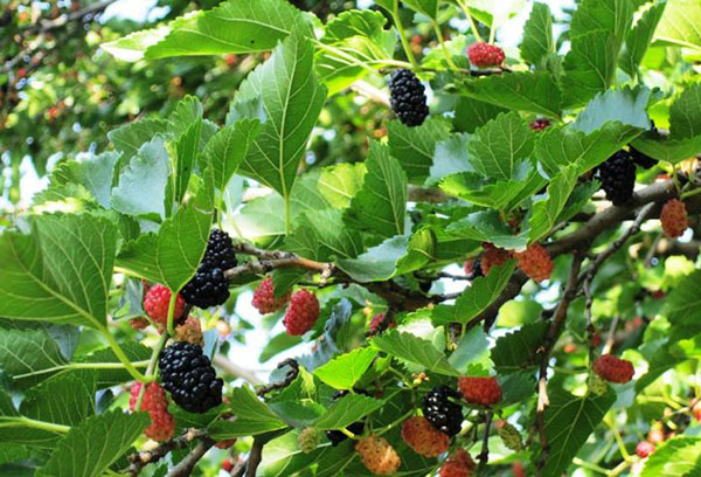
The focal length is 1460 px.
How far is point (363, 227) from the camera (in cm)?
51.3
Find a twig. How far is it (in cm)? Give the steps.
Location: (547, 354)
Opposite edges: (538, 474), (575, 251)
Span in the image = sqrt((575 - 538)^2 + (474 - 251)^2) = 226 px
Real span: about 8.3 cm
Depth = focal length * real span / span in the image = 1460 * 8.3 / 226 = 53.6 cm
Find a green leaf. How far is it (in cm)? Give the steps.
Location: (283, 113)
Opposite edges: (271, 186), (297, 32)
Span in the image = sqrt((297 - 271)^2 + (186 - 32)^2) = 156 px
Real span: about 5.1 cm
Depth = focal length * real span / span in the image = 1460 * 5.1 / 156 = 47.7 cm
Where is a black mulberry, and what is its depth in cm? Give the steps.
Location: (189, 378)
Opposite edges: (168, 346), (210, 408)
Span in the image = sqrt((210 - 168)^2 + (408 - 346)^2) = 75 px
Real span: about 2.2 cm
Depth = focal length * real span / span in the image = 1460 * 2.2 / 75 = 42.8 cm
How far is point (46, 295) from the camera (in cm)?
40.9
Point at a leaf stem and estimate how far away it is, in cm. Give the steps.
Location: (82, 367)
Opposite edges: (13, 377), (147, 361)
Span in the image = sqrt((147 - 13)^2 + (377 - 361)^2) = 135 px
Real span: about 4.2 cm
Depth = focal length * real span / span in the image = 1460 * 4.2 / 135 = 45.4 cm
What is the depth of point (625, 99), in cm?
47.5
